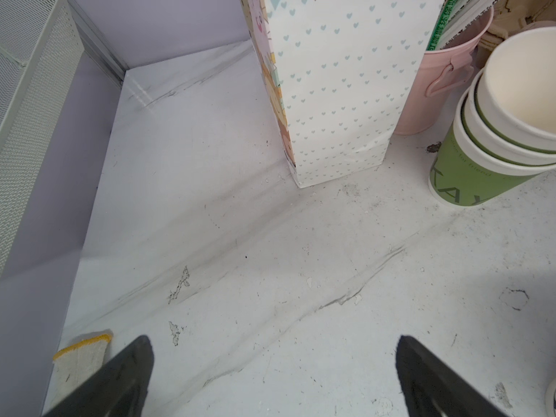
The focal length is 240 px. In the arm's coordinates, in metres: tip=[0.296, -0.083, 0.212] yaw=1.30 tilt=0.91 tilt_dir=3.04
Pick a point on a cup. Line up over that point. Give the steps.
Cup: pixel (553, 87)
Spot straight below the gripper: (312, 338)
Error right in the picture ~ 0.203 m
Error up in the picture ~ 0.162 m
Picture right, in the arm's axes = (cos(yaw), sin(yaw)) = (cos(1.30), sin(1.30)) = (0.267, 0.964)
Picture up, in the arm's axes = (-sin(yaw), cos(yaw)) = (-0.964, 0.267)
Move = error right * picture right + error up * picture up = 0.203 * (0.267, 0.964) + 0.162 * (-0.964, 0.267) = (-0.102, 0.239) m
Goal = tip + move = (0.296, -0.083) + (-0.102, 0.239) = (0.194, 0.156) m
Length of the move = sqrt((-0.102)**2 + 0.239**2) = 0.260 m
Lined up before moving (within 0.02 m)? 0.260 >= 0.02, so no
